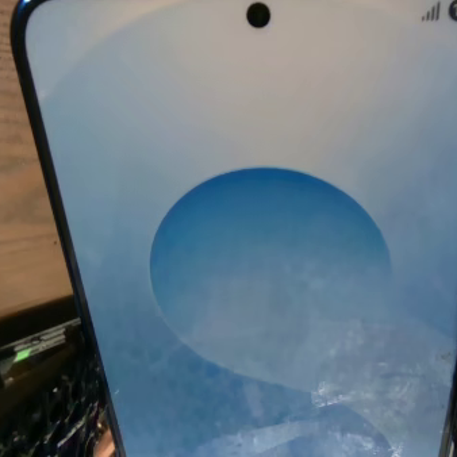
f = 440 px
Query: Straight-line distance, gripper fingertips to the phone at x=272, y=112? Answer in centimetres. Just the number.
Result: 5.7
